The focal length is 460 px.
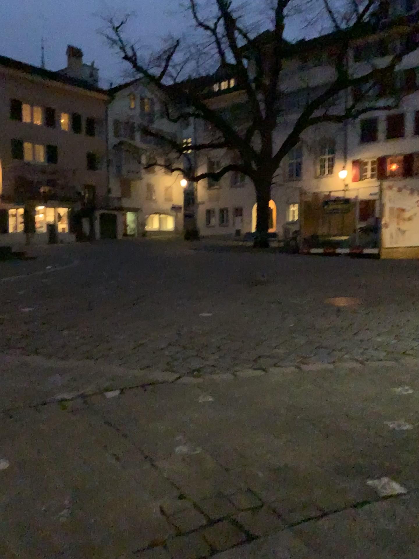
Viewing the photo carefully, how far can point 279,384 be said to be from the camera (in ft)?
8.27

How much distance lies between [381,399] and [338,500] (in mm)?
947

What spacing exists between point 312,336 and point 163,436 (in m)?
2.13

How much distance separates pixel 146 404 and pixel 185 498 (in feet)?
2.92

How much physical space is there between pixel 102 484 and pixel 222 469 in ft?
1.30

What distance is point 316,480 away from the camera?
4.93ft

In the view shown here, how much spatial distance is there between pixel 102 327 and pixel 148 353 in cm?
98

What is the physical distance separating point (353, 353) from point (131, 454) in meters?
1.92

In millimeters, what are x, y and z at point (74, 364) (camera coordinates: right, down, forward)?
(-870, 590, 2998)

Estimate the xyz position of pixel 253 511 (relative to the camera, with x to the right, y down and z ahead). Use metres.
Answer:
(0.13, 0.68, 1.32)

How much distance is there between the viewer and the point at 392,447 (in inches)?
68.0

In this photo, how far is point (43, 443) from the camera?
5.94 ft

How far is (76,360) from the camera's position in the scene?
3.10 metres

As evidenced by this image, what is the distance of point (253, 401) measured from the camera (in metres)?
2.25

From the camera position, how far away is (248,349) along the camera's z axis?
11.0ft

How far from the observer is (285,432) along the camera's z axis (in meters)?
1.87

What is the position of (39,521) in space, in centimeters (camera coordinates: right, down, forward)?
(-47, 69, 129)

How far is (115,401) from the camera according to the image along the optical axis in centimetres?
229
